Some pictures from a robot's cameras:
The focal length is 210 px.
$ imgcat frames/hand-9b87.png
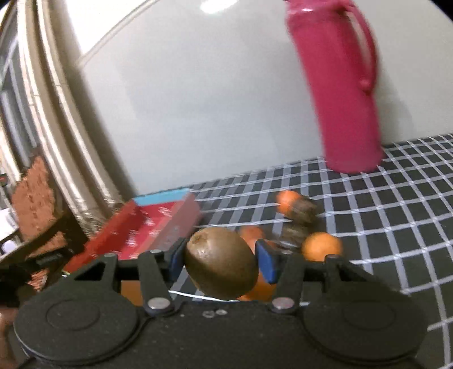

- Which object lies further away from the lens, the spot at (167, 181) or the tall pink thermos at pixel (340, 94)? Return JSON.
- {"estimate": "spot at (167, 181)"}
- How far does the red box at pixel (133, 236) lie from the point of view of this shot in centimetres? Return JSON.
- {"estimate_cm": 42.7}
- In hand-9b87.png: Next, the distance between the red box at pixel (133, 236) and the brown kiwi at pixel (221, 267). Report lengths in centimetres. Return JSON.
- {"estimate_cm": 37.5}
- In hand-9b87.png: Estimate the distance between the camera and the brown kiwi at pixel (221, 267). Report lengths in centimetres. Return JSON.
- {"estimate_cm": 10.9}
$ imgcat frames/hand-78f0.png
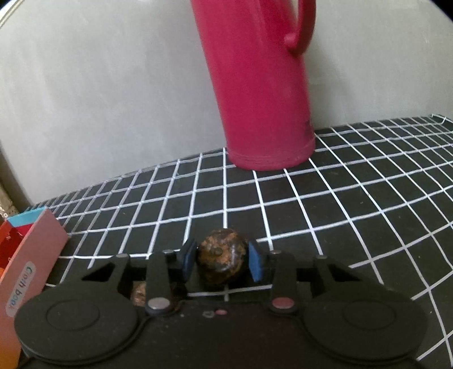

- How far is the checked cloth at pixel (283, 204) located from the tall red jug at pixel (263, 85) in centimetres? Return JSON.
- {"estimate_cm": 12.6}
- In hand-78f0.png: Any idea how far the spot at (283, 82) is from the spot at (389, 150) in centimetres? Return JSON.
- {"estimate_cm": 18.2}
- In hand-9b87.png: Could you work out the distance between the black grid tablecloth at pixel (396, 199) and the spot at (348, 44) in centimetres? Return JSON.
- {"estimate_cm": 24.2}
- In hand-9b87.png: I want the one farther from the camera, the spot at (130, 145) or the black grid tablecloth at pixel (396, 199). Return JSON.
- {"estimate": "spot at (130, 145)"}
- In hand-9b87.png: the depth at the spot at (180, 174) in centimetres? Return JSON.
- {"estimate_cm": 62.6}
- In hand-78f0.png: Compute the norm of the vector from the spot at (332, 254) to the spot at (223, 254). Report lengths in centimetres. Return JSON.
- {"estimate_cm": 8.5}
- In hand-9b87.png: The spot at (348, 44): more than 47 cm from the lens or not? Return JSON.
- {"estimate": false}
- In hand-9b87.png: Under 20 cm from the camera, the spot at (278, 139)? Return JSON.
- {"estimate": false}
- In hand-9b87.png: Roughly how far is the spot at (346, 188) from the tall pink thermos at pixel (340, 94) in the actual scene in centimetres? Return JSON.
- {"estimate_cm": 15.3}
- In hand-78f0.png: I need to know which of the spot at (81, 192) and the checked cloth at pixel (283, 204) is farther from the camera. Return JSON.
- {"estimate": "spot at (81, 192)"}
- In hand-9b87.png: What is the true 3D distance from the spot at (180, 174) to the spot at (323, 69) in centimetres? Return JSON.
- {"estimate_cm": 48.4}
